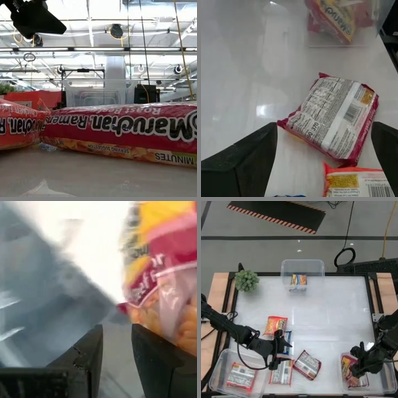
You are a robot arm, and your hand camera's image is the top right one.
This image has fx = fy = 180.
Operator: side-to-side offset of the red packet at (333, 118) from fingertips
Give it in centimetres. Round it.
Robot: right: 2 cm
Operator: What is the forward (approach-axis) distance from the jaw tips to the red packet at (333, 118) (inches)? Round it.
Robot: 5 in
